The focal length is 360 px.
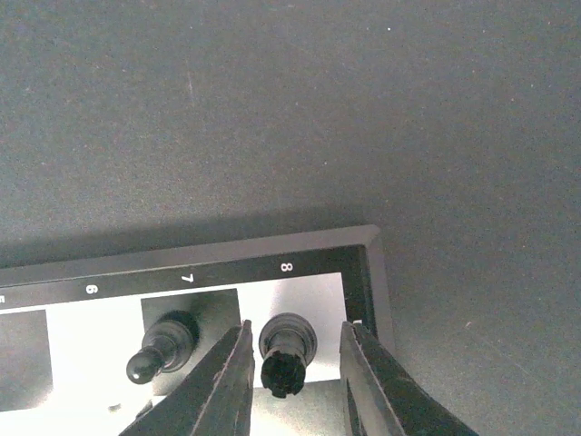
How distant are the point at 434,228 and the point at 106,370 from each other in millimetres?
119

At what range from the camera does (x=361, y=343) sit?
0.076 metres

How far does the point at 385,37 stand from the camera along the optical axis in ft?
0.414

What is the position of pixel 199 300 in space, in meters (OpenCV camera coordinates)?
(-0.028, 0.025, 0.112)

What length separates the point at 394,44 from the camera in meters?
0.126

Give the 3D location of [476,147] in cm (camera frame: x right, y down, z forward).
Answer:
(6.7, -2.5, 12.4)

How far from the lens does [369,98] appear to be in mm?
126

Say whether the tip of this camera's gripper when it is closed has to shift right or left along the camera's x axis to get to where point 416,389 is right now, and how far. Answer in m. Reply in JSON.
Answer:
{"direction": "right", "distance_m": 0.019}

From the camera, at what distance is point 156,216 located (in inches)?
5.06

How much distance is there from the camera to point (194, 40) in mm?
129

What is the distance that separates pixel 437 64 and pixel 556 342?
10.6 centimetres

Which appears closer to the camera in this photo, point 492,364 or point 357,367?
point 357,367

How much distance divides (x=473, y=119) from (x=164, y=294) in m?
0.121

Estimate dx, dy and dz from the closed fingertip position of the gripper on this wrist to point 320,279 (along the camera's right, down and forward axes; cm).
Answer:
(0.7, -1.5, 1.5)

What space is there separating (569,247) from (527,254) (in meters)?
0.015

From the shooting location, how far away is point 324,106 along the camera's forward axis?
127 mm

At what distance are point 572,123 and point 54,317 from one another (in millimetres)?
187

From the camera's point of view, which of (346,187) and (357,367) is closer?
(357,367)

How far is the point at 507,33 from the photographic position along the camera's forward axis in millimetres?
124

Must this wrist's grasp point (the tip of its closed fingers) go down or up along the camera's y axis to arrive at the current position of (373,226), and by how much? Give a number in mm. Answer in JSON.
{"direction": "up", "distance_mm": 31}

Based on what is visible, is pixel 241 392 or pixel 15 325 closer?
pixel 241 392

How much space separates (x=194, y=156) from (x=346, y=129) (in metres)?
0.055

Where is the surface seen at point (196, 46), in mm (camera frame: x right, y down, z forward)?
(-33, -63, 129)

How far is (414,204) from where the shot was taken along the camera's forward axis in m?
0.125

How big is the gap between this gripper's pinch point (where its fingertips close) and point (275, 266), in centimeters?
2.5
